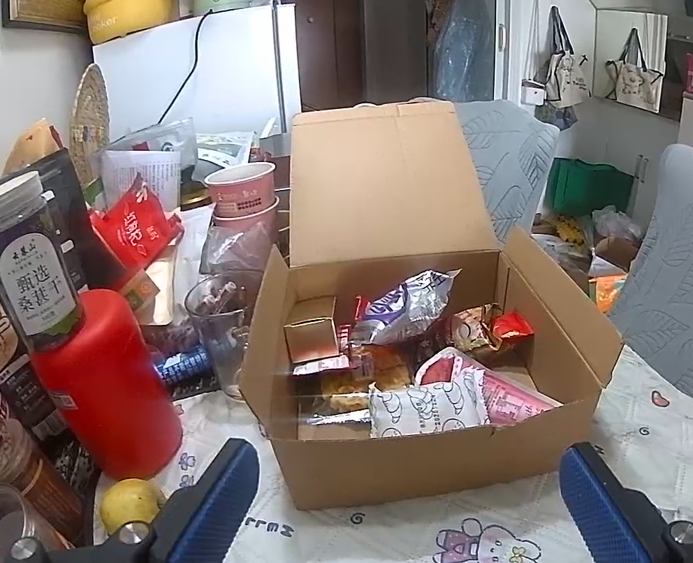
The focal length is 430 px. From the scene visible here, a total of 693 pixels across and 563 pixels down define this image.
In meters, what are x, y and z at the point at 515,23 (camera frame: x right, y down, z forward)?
(0.731, -1.233, 1.628)

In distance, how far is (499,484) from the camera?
29.2 cm

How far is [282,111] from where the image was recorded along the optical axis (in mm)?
1028

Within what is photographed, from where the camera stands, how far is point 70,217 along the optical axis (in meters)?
0.354

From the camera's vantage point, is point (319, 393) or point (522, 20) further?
point (522, 20)

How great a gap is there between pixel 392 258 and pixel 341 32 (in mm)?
3753

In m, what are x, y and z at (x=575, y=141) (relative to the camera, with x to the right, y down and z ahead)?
(1.223, -0.805, 2.026)

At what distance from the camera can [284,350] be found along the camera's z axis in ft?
1.202

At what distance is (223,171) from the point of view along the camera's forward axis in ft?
1.719

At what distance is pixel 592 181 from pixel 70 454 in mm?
2332

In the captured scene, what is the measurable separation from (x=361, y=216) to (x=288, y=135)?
24.4 cm

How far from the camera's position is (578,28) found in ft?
5.616

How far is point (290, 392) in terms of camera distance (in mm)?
362

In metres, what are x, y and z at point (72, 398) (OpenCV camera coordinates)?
(-0.214, 0.081, 0.272)

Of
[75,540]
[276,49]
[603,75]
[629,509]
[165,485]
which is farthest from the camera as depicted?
[603,75]

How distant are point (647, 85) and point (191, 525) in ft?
9.105

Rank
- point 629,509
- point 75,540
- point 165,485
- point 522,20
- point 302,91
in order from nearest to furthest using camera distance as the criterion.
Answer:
point 629,509 < point 75,540 < point 165,485 < point 522,20 < point 302,91

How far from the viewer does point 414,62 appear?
2.954 m

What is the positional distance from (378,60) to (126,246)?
11.416 feet

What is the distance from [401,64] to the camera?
10.264 feet

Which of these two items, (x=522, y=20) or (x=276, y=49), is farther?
(x=522, y=20)

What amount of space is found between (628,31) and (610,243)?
1337 millimetres

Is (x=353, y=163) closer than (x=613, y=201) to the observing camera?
Yes
